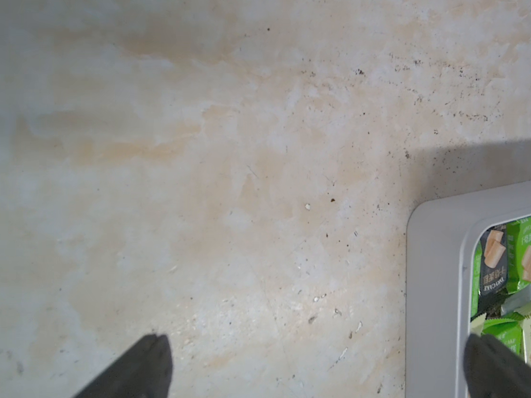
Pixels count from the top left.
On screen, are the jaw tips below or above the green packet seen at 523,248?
In the 2D image, the jaw tips are below the green packet seen at 523,248.
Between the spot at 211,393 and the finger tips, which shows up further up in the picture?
In the picture, the finger tips appear further up.
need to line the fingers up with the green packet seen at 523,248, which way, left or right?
Should be right.
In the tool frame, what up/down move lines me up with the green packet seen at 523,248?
Go 11.5 cm down.
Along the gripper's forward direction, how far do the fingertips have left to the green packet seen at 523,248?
16.1 cm ahead.
